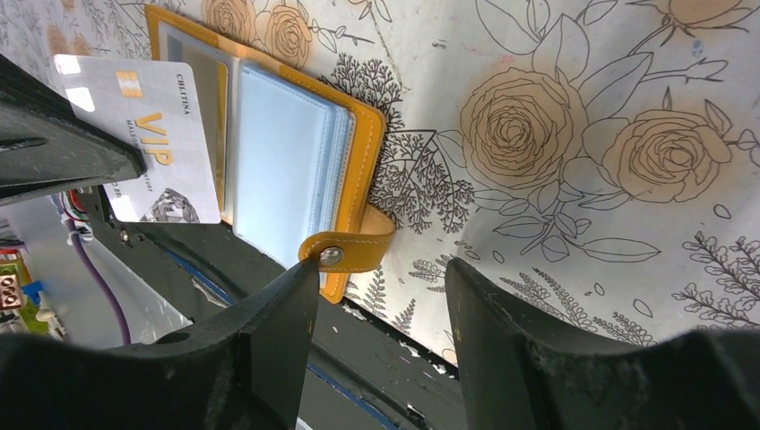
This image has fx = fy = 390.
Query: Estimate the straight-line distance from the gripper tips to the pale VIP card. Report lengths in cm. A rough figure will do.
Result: roughly 13 cm
